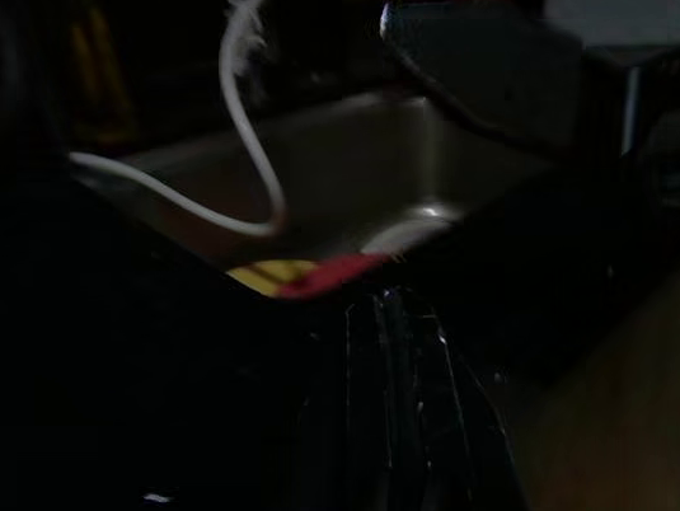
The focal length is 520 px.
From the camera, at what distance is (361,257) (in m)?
0.580

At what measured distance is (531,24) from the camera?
0.377 feet

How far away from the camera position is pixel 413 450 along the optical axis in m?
0.068

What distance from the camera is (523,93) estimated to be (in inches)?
4.56

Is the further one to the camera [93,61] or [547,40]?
[93,61]

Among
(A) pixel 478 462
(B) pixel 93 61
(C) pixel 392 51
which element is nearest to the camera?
(A) pixel 478 462

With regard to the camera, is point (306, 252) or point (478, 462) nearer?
point (478, 462)

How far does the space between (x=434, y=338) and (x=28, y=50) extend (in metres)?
0.335

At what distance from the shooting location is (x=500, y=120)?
115 millimetres

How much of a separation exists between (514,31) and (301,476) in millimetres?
102

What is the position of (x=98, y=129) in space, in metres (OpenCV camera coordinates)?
(-0.244, -0.128, 0.516)

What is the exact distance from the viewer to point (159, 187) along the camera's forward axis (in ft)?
1.627

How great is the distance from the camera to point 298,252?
644mm

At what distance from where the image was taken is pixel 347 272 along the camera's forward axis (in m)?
0.568

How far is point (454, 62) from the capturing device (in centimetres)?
11.0

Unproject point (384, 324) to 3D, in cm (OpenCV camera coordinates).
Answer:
(0.8, 1.2, 9.0)

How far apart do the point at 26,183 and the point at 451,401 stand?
335 millimetres

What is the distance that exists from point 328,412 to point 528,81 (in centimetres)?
8.7

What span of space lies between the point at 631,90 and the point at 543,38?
0.032 meters

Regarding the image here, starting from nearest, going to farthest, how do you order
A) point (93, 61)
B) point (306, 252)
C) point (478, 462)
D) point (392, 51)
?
point (478, 462) < point (392, 51) < point (93, 61) < point (306, 252)

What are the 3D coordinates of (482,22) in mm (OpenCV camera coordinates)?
(31, -52, 111)

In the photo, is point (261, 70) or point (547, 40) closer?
point (547, 40)

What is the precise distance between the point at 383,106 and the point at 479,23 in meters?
0.579
